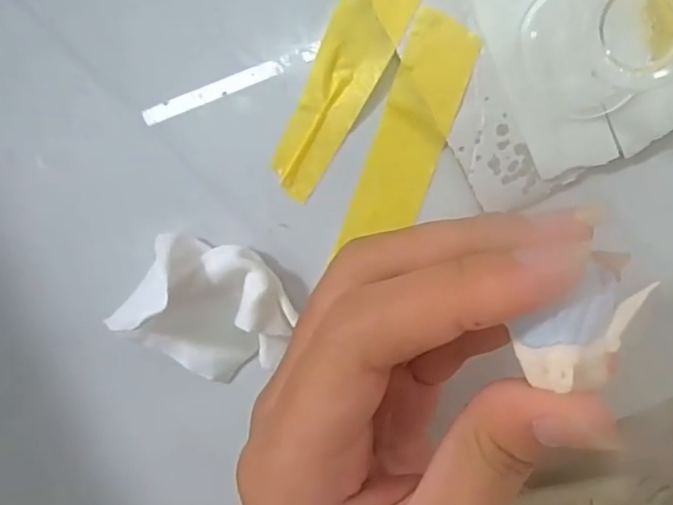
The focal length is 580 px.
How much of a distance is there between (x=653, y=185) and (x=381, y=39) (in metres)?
0.092

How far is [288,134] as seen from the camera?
0.164 m

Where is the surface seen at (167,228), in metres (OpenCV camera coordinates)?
(-0.046, -0.007, 0.166)

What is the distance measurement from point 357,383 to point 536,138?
92 mm

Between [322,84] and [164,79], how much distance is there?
44 millimetres

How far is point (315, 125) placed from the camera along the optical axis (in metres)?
0.165

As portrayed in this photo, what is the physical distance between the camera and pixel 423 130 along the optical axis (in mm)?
163

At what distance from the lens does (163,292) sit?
155 millimetres

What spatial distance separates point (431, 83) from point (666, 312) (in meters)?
0.100

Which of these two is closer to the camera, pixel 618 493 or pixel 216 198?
pixel 216 198

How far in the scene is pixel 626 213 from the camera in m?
0.168

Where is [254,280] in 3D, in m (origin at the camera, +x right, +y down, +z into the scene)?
(-0.022, 0.007, 0.165)

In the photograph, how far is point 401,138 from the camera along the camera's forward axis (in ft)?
0.539

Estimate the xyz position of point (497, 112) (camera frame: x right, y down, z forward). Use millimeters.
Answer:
(46, -40, 160)

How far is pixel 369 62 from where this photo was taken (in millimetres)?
159

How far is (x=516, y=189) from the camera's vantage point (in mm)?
165

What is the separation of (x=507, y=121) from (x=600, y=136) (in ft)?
0.089

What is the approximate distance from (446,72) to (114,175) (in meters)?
0.096

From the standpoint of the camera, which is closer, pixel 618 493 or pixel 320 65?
pixel 320 65

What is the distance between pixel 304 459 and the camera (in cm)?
11.4

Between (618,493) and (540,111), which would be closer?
(540,111)
